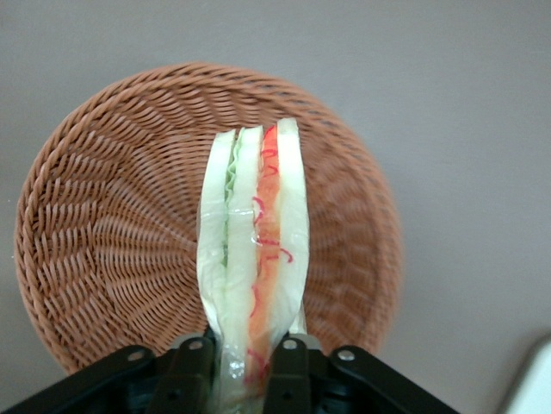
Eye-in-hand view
A straight line from the basket at 104,225 to the point at 195,299 would be 0.103 m long.
From where the picture was taken, the sandwich at 255,251 is about 0.133 m away.
The segment joining the sandwich at 255,251 and the point at 395,128 has a length of 0.207 m.
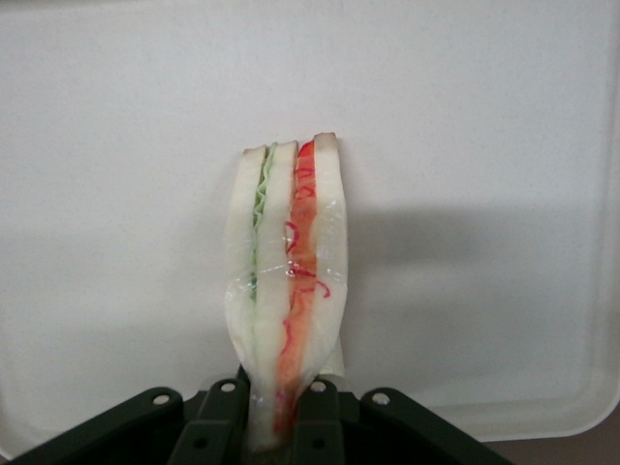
A straight line from the point at 73,216 to the cream-beige tray at 465,145 would be 0.214 m long.
From where the picture was taken, the cream-beige tray at 465,145 is about 0.195 m away.
The segment joining the point at 469,105 and the sandwich at 287,281 has a length of 0.135 m.
